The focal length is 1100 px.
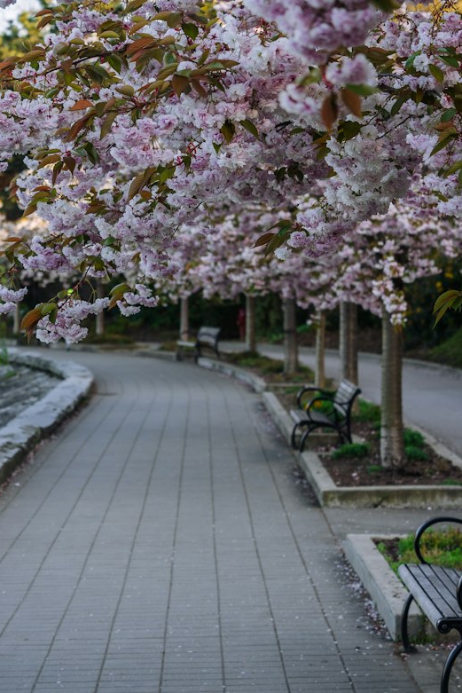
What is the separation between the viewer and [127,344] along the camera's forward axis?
32243 millimetres

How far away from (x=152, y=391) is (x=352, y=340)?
19.5ft

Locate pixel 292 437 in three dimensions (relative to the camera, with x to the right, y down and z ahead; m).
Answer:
(0.71, 1.06, 12.93)

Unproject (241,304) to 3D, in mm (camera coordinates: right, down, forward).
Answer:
(322, -1272, 33357)

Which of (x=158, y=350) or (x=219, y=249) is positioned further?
(x=158, y=350)

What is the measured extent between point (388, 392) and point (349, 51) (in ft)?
27.5

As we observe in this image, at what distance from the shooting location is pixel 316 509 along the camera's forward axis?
9.96 meters

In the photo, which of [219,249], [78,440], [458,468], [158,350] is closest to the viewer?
[458,468]

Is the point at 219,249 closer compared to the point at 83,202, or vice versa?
the point at 83,202

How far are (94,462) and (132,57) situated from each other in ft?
29.0

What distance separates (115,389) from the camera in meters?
20.6

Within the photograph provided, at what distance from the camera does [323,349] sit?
17.1m

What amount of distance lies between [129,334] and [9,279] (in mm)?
30264

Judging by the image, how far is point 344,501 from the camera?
9956 millimetres

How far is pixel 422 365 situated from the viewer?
2500 centimetres

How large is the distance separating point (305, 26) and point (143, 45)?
6.41 ft

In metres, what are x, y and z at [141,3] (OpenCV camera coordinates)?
(-0.40, -1.53, 4.84)

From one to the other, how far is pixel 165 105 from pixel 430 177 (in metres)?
1.07

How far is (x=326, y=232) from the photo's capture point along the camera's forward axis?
16.5ft

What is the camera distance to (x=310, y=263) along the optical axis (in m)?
14.4

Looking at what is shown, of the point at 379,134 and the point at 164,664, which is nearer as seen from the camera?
the point at 379,134

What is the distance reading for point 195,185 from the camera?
455cm

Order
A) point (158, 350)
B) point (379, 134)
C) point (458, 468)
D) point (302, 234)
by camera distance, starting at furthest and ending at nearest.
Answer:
1. point (158, 350)
2. point (458, 468)
3. point (302, 234)
4. point (379, 134)
